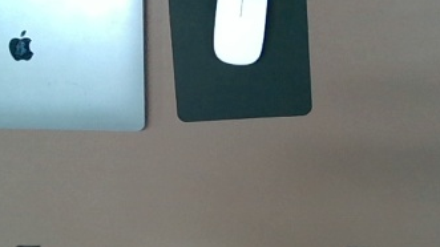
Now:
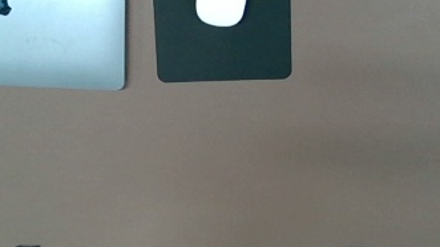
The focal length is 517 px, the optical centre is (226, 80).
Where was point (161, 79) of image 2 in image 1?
[181, 118]
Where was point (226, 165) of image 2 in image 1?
[249, 203]
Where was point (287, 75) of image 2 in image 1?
[308, 111]
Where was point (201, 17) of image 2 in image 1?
[219, 57]
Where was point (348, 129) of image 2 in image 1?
[372, 164]
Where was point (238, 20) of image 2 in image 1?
[256, 58]
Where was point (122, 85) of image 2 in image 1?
[143, 126]
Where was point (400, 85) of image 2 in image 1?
[424, 118]
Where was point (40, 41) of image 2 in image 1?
[62, 85]
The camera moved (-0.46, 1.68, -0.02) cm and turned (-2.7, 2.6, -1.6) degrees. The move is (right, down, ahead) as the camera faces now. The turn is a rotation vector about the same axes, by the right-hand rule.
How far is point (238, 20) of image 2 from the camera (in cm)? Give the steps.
Match in image 1: (256, 58)
Lens distortion: small
Without the rotation = (256, 58) rotated by (2.7, -2.6, 1.6) degrees = (234, 34)
Disparity in y = 34 - 20 = 14 px
Pixels from centre = 34 - 80 = -46 px
Depth = (focal length * move down - pixels from centre * move ahead) / disparity = (517 * 1.68 - (-46) * (-0.02)) / 14 = (868.56 - 0.92) / 14 = 867.64 / 14 = 62.0 cm
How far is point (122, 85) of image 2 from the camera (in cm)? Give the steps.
Match in image 1: (143, 126)
Lens distortion: small
Without the rotation = (143, 126) rotated by (2.7, -2.6, 1.6) degrees = (118, 99)
Disparity in y = 99 - 85 = 14 px
Pixels from centre = 99 - 80 = 19 px
Depth = (focal length * move down - pixels from centre * move ahead) / disparity = (517 * 1.68 - 19 * (-0.02)) / 14 = (868.56 - (-0.38)) / 14 = 868.94 / 14 = 62.1 cm
